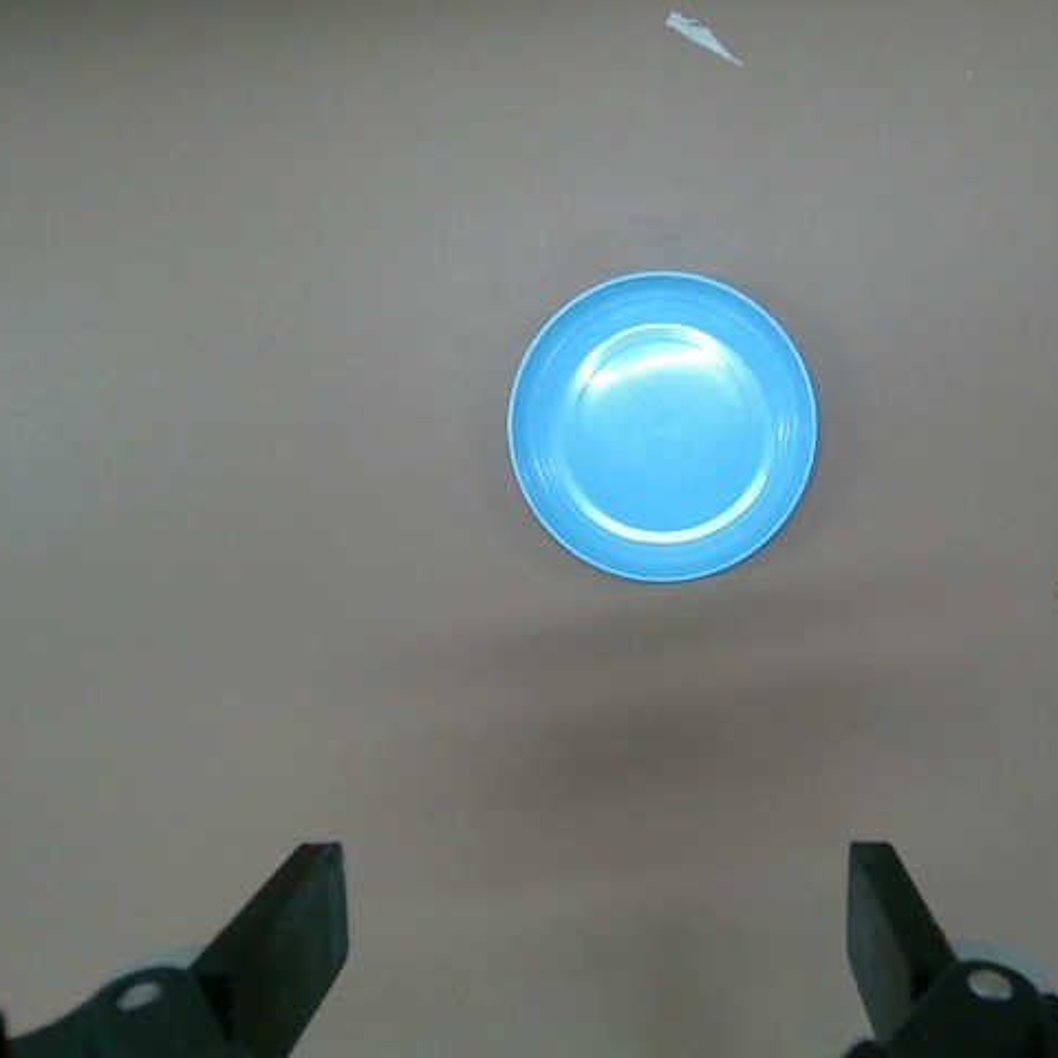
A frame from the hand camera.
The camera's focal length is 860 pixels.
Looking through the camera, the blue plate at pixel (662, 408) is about 56.3 centimeters away.
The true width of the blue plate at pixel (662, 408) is 19.7 centimeters.
